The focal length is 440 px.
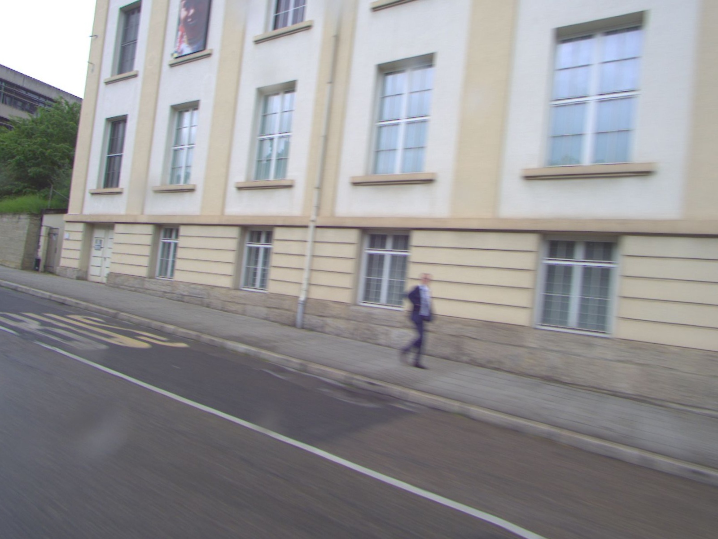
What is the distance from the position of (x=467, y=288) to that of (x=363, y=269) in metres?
3.02

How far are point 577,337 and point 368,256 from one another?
547 centimetres

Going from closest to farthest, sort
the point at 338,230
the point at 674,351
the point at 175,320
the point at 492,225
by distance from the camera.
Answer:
the point at 674,351
the point at 492,225
the point at 175,320
the point at 338,230

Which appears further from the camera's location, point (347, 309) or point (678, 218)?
point (347, 309)

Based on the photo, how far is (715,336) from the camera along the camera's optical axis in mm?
7739

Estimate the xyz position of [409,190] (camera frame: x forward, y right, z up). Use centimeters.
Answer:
(1127, 127, 192)

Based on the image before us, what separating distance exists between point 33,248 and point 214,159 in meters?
12.4

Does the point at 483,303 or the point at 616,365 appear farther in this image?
the point at 483,303

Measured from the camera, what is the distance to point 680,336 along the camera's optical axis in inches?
315

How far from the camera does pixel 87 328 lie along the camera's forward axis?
901 centimetres

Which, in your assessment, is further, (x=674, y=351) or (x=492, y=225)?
(x=492, y=225)

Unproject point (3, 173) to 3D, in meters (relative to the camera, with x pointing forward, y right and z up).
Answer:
(29.17, -23.36, 6.08)

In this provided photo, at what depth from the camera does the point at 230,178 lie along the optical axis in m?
14.8

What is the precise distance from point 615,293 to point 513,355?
7.57ft

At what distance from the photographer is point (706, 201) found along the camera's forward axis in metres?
8.08

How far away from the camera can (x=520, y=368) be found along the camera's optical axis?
30.4 ft

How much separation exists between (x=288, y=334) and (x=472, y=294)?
4.52m

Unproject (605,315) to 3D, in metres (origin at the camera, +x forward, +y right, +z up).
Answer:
(9.08, 5.04, -0.92)

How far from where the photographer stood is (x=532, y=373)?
908 centimetres

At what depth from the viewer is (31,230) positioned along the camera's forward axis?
823 inches

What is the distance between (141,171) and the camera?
17360 mm

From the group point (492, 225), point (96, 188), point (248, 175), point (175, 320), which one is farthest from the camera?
point (96, 188)

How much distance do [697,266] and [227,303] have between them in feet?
39.2
